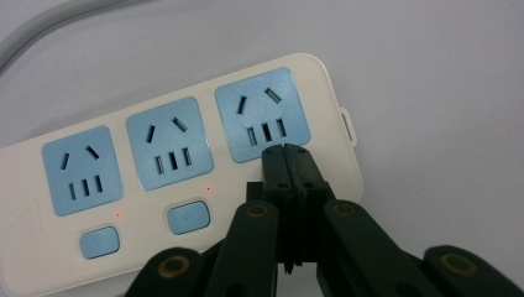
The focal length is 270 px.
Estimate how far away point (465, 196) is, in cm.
13.1
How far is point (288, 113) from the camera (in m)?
0.112
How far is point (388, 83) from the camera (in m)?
0.139
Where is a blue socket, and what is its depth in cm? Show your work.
Position in the image: (262, 114)
Edge pixels: (222, 126), (300, 103)
Size in pixels = √((300 − 222)² + (126 − 103)²) = 81 px
Real size ≈ 3.4 cm
Depth = focal length × real size ÷ size in pixels = 270 × 3.4 ÷ 81 = 11.3 cm
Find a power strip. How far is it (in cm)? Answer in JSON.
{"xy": [185, 167], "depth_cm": 11.5}
